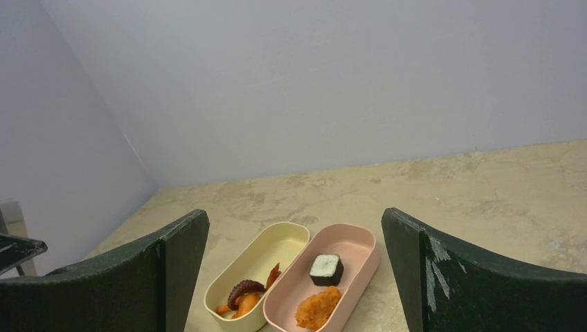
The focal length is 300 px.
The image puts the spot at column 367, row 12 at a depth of 54 centimeters.
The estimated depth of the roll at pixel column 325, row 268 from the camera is 43 centimeters.
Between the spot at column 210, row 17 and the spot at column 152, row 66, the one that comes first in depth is the spot at column 210, row 17.
